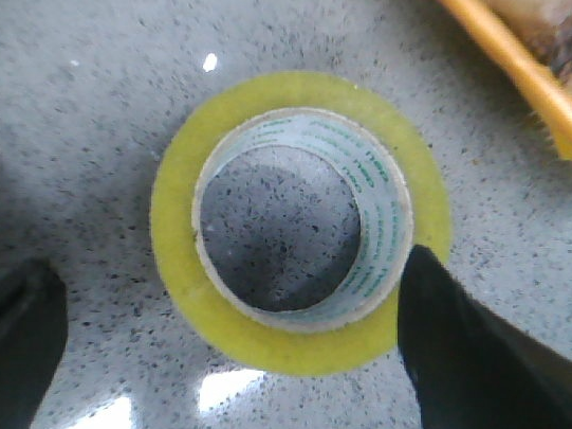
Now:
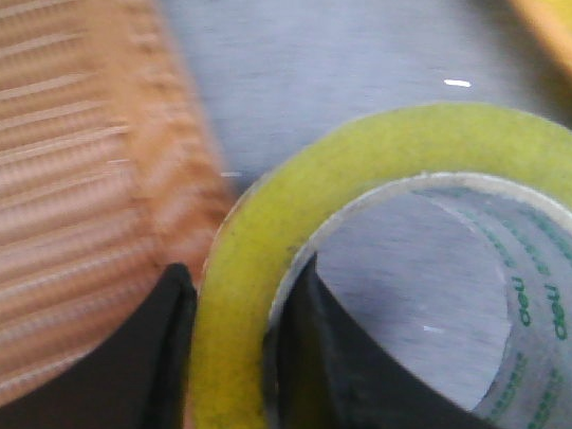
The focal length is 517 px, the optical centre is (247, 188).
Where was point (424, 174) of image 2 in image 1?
moved
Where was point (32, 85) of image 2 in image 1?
out of view
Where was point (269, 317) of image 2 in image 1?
moved
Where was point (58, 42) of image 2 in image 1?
out of view
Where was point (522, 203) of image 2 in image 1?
moved
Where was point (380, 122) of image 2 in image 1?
moved
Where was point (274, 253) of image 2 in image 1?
moved
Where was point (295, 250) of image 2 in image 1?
moved
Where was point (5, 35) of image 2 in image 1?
out of view
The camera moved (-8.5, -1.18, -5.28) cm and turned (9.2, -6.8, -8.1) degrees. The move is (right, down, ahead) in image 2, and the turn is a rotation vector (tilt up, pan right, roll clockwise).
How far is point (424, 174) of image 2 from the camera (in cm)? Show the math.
In image 1: it moved, so can't triangulate
Depth ~ 10.6 cm
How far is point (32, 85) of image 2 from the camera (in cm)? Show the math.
In image 1: out of view, so can't triangulate
Depth ~ 29.5 cm
